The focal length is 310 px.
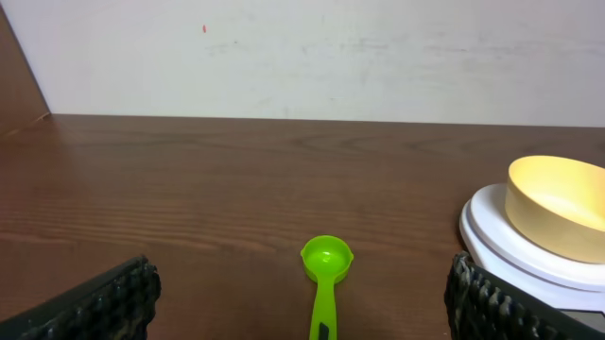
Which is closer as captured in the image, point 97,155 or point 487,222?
point 487,222

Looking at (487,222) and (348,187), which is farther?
(348,187)

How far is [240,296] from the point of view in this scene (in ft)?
0.908

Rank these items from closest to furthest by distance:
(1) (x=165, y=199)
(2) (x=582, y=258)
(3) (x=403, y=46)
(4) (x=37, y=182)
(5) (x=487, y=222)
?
(2) (x=582, y=258) < (5) (x=487, y=222) < (1) (x=165, y=199) < (4) (x=37, y=182) < (3) (x=403, y=46)

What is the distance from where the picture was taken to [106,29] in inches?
21.35

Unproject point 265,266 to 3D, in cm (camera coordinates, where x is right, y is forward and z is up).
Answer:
(-4.0, 30.4, -9.6)

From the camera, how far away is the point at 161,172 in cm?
44.9

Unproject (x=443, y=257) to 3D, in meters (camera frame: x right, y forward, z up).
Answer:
(0.143, 0.316, -0.090)

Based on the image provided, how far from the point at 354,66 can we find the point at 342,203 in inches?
11.43

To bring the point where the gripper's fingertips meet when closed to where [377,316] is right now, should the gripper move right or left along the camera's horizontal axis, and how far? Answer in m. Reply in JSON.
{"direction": "right", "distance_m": 0.063}

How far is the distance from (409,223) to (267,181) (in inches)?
7.65

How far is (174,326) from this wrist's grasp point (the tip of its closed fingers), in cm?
21.3

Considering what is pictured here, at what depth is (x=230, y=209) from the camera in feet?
1.242

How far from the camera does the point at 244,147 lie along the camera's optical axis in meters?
0.511

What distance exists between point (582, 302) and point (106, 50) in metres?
0.747

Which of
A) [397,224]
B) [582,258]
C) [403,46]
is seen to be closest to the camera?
[582,258]

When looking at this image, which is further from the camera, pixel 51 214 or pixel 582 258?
pixel 51 214

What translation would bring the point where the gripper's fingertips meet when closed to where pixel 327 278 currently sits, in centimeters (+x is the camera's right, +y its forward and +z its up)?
(2.1, 17.9, -6.3)

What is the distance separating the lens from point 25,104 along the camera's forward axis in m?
0.588

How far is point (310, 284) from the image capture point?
0.944 feet

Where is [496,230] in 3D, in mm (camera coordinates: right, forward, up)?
(187, 297, -59)

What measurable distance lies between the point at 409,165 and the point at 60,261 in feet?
1.474

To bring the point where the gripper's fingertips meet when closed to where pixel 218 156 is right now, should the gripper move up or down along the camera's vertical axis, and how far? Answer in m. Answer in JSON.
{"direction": "up", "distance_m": 0.056}

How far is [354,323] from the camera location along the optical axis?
0.839 feet

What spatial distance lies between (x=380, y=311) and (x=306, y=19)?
1.513 ft

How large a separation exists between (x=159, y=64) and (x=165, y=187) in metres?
0.281

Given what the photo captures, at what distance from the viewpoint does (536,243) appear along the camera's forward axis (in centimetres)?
27.6
